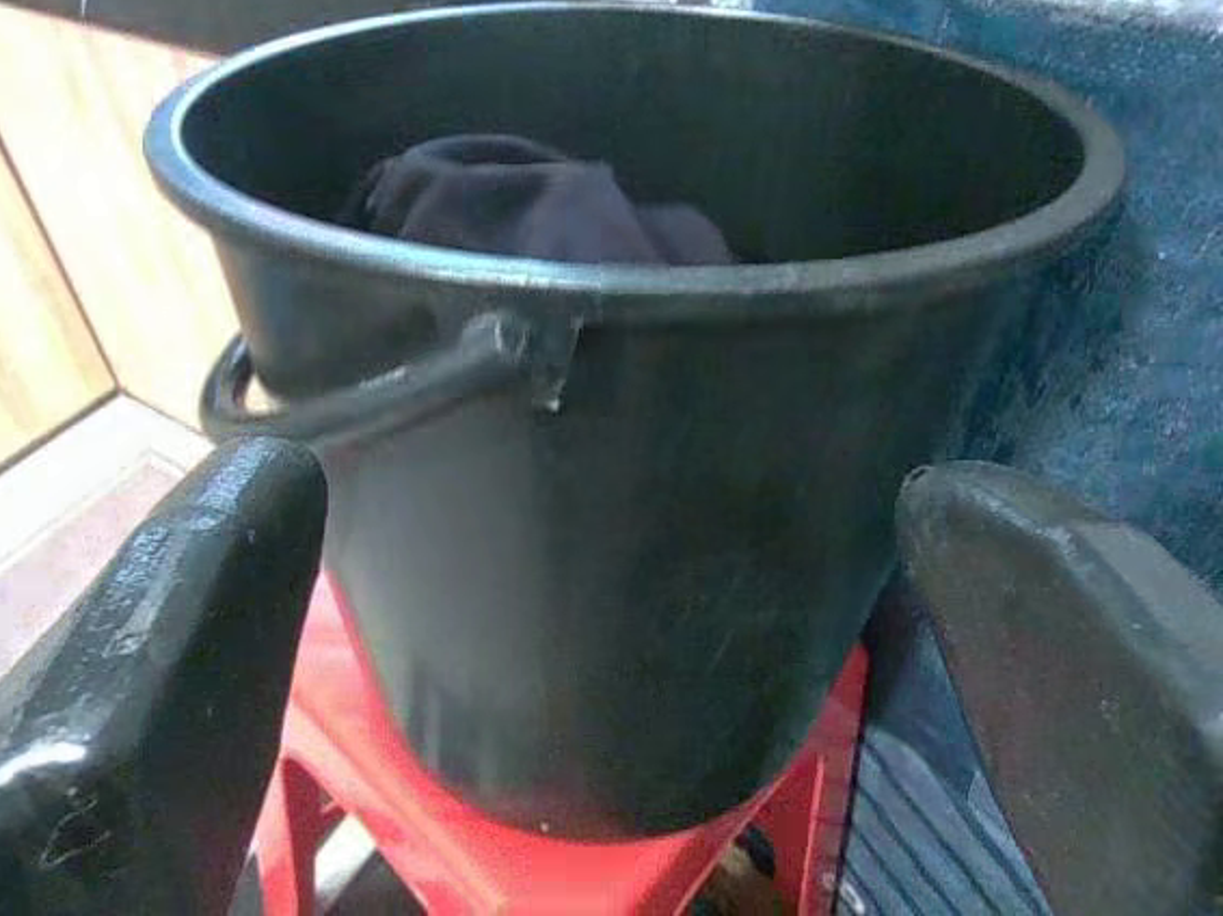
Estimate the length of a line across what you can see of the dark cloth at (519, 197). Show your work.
Real size ~ 14.8 cm
Endpoints: (366, 179), (707, 219)
Size in the image = sqrt((707 - 366)**2 + (219 - 179)**2) = 343 px
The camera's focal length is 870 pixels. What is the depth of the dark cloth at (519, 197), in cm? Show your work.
Depth = focal length * real size / size in the image = 870 * 14.8 / 343 = 37.5 cm
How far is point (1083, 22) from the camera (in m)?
0.321
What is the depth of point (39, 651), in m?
0.062
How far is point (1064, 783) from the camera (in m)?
0.074
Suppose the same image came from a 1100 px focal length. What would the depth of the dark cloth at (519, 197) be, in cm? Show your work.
Depth = focal length * real size / size in the image = 1100 * 14.8 / 343 = 47.5 cm
